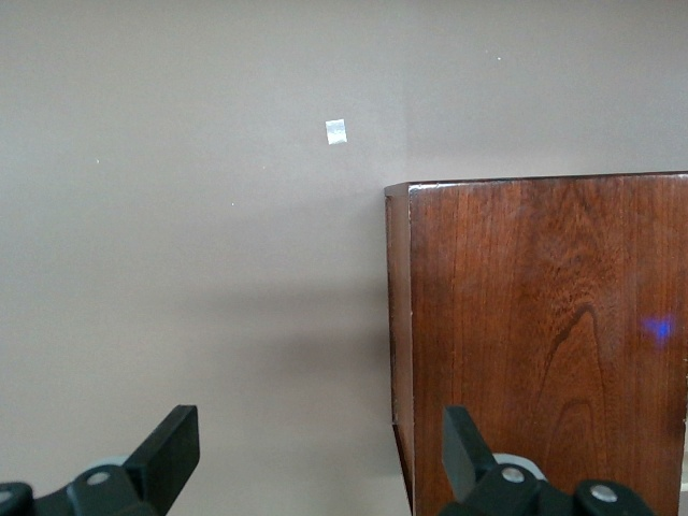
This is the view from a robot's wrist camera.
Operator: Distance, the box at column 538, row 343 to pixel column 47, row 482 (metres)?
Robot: ~0.700 metres
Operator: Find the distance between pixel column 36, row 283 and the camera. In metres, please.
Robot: ~0.562 metres
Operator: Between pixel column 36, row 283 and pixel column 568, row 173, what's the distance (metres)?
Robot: ~0.735 metres
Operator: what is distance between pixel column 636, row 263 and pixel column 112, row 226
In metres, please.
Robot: ~0.600 metres
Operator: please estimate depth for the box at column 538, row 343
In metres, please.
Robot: ~0.369 metres
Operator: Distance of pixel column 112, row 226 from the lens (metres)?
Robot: ~0.552 metres
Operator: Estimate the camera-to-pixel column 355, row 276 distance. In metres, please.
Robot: ~0.569 metres
